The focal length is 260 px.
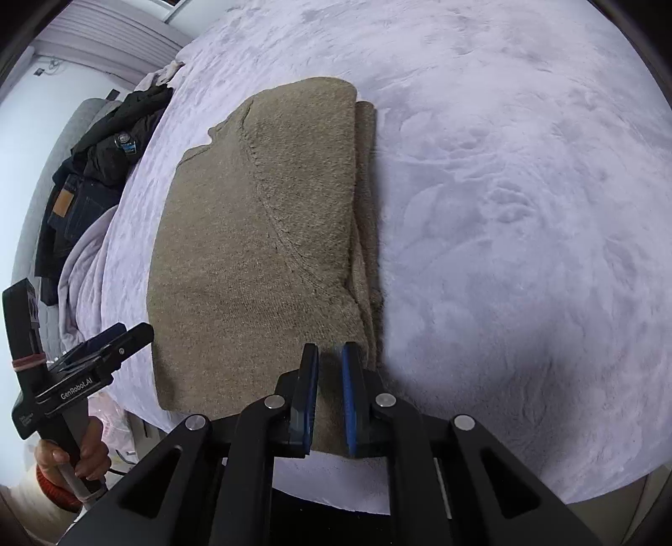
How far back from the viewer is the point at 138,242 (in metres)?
0.405

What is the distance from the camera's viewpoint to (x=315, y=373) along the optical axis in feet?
0.322

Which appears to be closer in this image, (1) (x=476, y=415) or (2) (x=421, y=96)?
(1) (x=476, y=415)

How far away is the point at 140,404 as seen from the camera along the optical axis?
0.343 meters

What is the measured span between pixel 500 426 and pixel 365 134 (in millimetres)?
188

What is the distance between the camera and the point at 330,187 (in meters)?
0.131

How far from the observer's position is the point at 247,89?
27.7cm

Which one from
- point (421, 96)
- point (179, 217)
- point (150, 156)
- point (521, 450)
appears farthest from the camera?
point (150, 156)

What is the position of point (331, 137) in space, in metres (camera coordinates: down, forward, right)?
(-0.086, 0.131, 0.001)

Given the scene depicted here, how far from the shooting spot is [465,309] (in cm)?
11.0

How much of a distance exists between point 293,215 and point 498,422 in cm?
15.0

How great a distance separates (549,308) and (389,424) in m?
0.091

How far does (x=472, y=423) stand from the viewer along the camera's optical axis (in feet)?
0.205

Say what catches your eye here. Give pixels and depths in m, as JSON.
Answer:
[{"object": "sweater", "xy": [251, 251], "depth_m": 0.145}]

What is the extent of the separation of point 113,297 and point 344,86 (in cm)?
66.2

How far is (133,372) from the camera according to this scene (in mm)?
352

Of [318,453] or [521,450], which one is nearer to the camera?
[521,450]

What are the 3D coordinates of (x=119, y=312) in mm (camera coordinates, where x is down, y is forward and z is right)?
(56, 429, -463)
